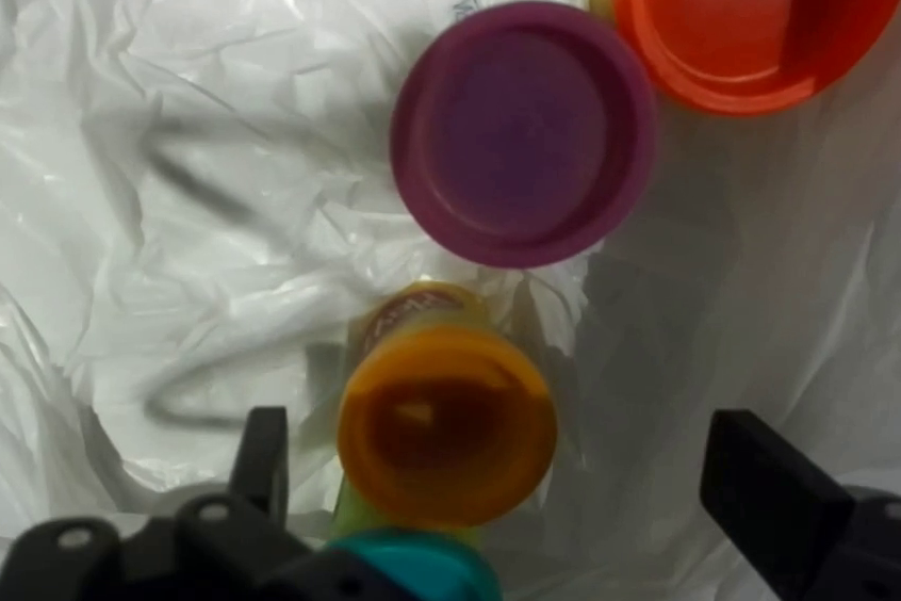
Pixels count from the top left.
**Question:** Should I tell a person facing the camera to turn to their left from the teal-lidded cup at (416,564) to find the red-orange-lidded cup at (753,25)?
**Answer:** yes

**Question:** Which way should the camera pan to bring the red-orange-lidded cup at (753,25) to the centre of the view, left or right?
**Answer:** right

